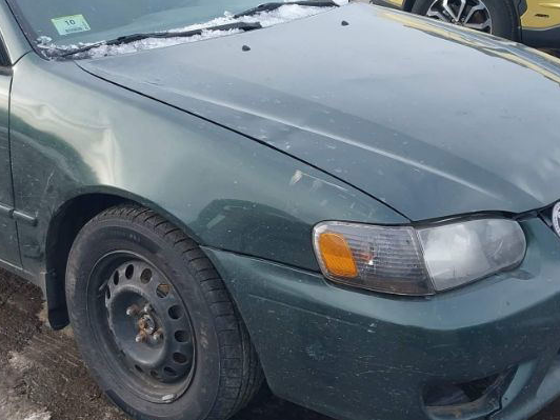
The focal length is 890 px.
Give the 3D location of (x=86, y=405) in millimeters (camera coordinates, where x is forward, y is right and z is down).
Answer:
(2928, -635, 640)

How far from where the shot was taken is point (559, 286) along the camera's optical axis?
2365 mm

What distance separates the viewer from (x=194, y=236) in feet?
7.90

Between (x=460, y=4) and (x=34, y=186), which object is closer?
(x=34, y=186)

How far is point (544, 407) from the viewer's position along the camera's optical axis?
2649mm

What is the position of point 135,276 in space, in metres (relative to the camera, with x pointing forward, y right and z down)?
(2.65, -0.43, 0.20)

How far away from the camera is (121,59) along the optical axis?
2.83m

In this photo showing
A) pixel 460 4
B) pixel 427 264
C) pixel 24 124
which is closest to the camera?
pixel 427 264

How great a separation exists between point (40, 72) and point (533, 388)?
170 cm

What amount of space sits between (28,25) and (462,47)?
155 cm

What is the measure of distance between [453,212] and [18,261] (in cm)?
148

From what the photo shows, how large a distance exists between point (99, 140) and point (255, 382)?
0.83 meters

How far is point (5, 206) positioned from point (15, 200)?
0.06m

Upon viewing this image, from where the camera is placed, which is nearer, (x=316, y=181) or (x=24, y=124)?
(x=316, y=181)

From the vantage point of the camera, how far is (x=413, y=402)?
7.56 ft

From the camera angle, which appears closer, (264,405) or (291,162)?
(291,162)

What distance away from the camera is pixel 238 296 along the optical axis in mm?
2384

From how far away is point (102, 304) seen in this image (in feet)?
9.15

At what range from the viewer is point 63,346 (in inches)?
129

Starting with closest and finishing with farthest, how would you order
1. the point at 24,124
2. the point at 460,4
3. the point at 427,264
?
the point at 427,264, the point at 24,124, the point at 460,4

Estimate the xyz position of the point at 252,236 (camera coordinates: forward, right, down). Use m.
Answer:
(2.34, -0.07, 0.07)

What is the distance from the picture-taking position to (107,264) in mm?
2697

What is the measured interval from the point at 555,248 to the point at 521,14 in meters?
4.13
